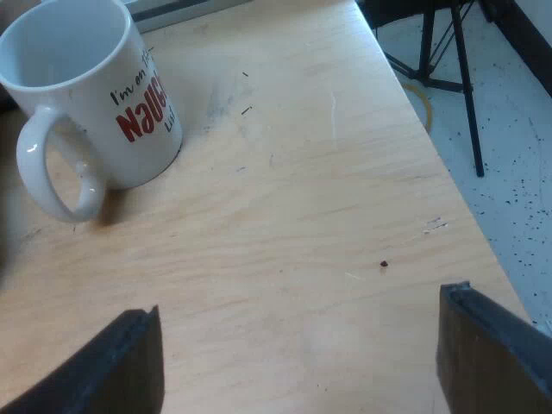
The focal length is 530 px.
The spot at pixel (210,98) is 0 cm above the table.
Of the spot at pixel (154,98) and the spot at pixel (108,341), the spot at pixel (108,341) is higher.
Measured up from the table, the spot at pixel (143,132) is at 4 cm.
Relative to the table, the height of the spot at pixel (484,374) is 17 cm.
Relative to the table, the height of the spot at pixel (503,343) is 18 cm.
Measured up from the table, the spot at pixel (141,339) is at 18 cm.
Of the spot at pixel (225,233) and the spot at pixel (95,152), the spot at pixel (95,152) is higher.
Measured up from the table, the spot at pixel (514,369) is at 18 cm.
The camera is 27 cm above the table.
